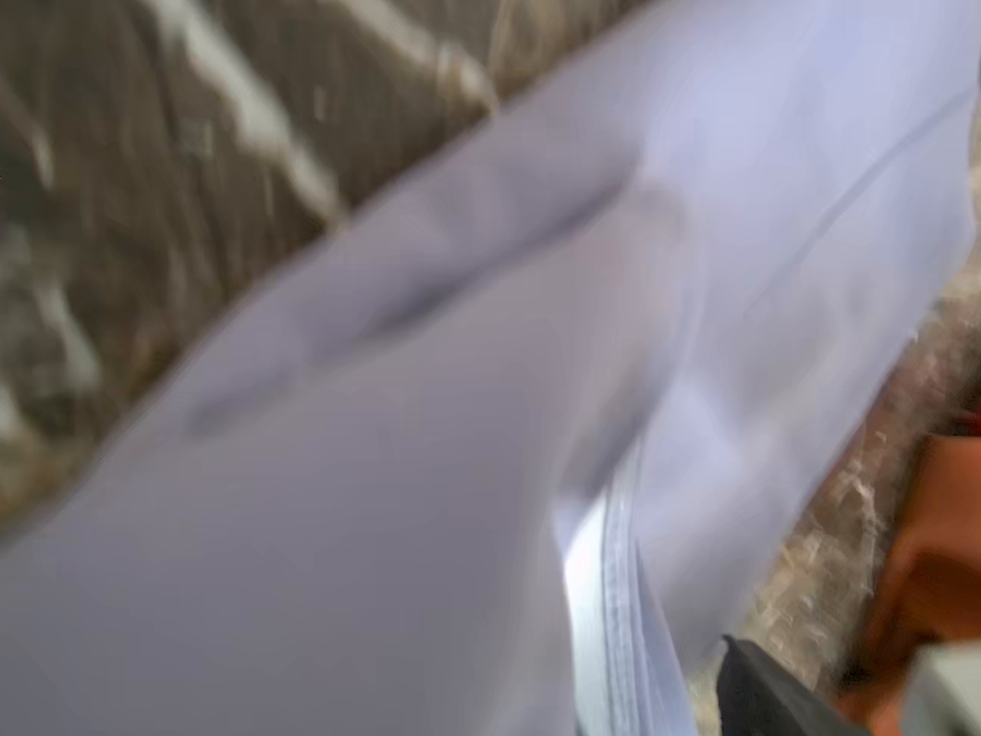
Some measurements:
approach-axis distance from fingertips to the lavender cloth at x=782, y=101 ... 8.5 cm.
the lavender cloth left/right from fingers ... Right: 8.1 cm.
